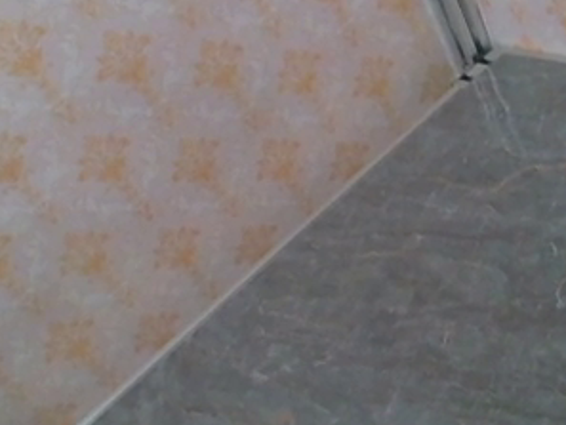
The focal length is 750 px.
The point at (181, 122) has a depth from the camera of 0.741 m.
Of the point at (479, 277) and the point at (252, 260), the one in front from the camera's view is the point at (479, 277).
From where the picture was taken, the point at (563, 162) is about 0.631 m away.
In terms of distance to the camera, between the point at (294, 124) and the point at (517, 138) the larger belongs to the point at (294, 124).
